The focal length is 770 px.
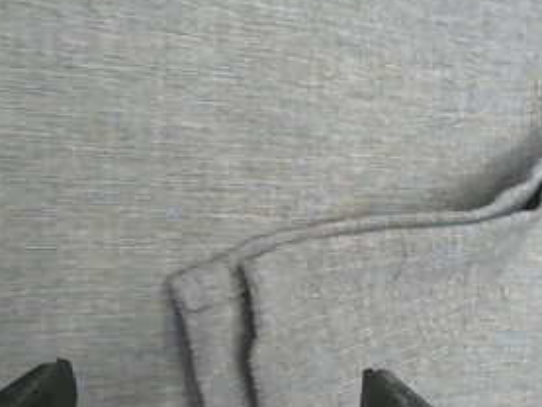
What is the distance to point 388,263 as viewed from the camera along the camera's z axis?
0.216 meters

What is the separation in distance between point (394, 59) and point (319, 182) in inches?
1.63

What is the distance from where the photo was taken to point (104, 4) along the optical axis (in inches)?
6.99

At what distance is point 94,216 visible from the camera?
0.585 feet

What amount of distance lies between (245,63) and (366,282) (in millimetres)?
69

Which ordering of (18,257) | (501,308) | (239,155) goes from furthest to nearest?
(501,308) > (239,155) > (18,257)

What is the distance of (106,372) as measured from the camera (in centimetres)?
18.1

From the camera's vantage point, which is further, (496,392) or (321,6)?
(496,392)

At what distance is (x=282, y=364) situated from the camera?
20.1 centimetres

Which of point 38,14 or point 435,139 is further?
point 435,139

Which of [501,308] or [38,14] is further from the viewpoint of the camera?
[501,308]

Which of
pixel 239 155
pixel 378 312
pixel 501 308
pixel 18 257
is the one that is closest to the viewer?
pixel 18 257

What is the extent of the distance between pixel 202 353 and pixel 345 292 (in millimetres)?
46

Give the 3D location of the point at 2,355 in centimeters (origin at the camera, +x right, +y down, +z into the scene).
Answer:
(-6.1, 3.4, 16.9)

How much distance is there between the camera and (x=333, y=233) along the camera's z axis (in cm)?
21.0

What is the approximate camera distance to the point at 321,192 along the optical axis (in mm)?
207

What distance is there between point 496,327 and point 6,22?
0.168 m

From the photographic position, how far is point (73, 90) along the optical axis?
0.175 metres

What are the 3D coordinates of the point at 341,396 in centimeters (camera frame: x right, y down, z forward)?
(2.0, 5.5, 21.3)

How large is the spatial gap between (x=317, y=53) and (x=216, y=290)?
0.068m

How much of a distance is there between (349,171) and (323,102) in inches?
0.79

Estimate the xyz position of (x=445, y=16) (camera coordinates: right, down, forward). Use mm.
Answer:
(50, -53, 224)

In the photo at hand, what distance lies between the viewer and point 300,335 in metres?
0.204
